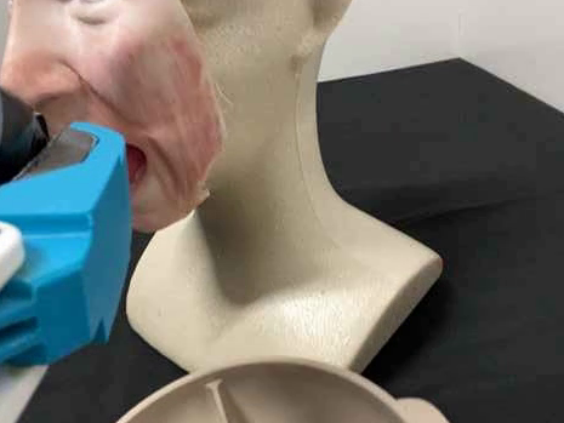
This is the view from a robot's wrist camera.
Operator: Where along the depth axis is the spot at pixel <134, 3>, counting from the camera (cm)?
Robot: 22 cm.
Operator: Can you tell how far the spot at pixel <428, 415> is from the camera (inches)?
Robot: 10 in.
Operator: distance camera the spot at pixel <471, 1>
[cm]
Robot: 83 cm.
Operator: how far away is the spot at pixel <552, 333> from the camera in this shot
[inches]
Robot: 13 in.
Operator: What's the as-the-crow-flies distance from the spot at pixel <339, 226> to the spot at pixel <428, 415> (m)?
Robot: 0.13 m.
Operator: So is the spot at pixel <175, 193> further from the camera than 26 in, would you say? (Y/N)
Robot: N.
